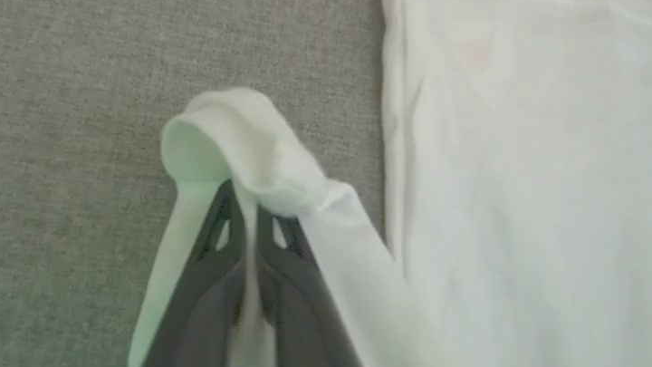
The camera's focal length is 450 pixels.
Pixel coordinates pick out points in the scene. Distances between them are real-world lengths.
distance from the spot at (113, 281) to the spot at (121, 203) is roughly 2 centimetres
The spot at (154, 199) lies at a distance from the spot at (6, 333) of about 5 centimetres.
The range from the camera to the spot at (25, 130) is 11 centimetres.
